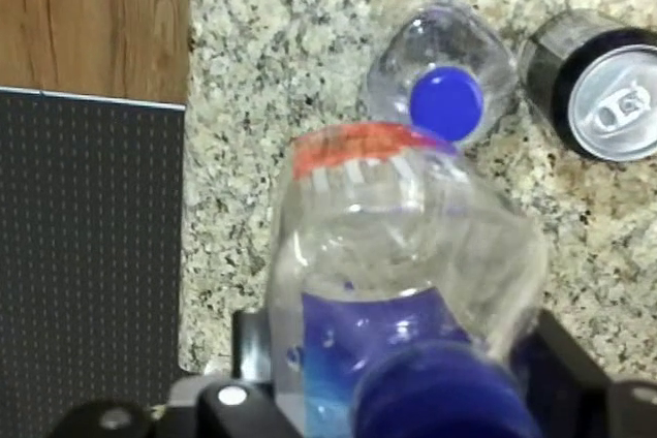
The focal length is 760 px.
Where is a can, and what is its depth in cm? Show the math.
Location: (605, 75)
Edge pixels: (580, 153), (624, 24)
Size in the image = sqrt((624 - 580)^2 + (153 - 24)^2) = 136 px
Actual size: about 6.2 cm
Distance = focal length * actual size / size in the image = 760 * 6.2 / 136 = 34.6 cm
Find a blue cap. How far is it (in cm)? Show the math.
Location: (444, 91)
Edge pixels: (414, 85), (482, 117)
Size in the image = sqrt((482 - 414)^2 + (117 - 85)^2) = 75 px
Actual size: about 3.1 cm
Distance = focal length * actual size / size in the image = 760 * 3.1 / 75 = 31.4 cm
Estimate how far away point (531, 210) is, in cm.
50.7
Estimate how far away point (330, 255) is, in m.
0.172
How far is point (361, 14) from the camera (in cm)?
47.1
